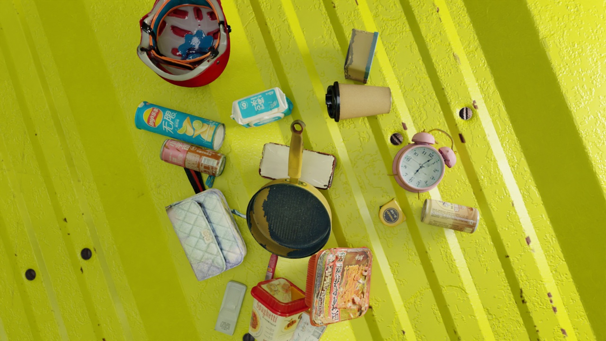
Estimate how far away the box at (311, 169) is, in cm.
99.7
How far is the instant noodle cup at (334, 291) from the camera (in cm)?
97.0
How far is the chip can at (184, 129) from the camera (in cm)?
105.1
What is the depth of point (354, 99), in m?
0.948
